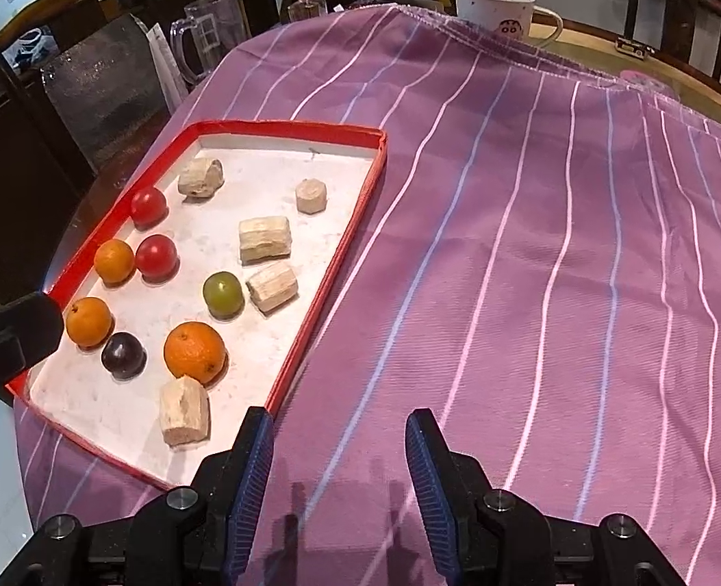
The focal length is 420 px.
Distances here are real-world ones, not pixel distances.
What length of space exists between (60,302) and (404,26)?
1.497 ft

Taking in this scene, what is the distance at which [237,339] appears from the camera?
0.248 metres

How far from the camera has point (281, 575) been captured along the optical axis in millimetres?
165

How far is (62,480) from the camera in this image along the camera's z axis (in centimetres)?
19.6

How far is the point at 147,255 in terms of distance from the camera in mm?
269

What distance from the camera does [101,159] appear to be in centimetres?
62.9

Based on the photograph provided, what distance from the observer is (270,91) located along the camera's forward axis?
0.387 meters

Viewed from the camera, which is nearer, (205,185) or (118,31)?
(205,185)

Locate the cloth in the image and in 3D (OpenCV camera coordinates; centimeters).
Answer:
(582, 282), at (14.8, -0.8, 25.2)

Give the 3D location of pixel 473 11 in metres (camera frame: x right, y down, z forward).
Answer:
(0.139, -0.335, 0.406)

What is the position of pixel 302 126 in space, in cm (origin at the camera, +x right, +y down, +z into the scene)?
(-4.9, -14.6, 34.6)

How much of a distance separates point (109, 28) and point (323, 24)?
0.434 meters

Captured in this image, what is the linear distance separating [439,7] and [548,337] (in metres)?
0.704

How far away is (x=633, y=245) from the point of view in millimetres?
264

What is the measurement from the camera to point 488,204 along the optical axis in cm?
29.1

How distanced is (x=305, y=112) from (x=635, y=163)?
0.318 metres

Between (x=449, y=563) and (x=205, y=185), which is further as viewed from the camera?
(x=205, y=185)

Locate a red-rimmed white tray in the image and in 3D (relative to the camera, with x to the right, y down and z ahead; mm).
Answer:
[342, 241], at (-11, -31, 251)

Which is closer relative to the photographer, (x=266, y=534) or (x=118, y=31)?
(x=266, y=534)
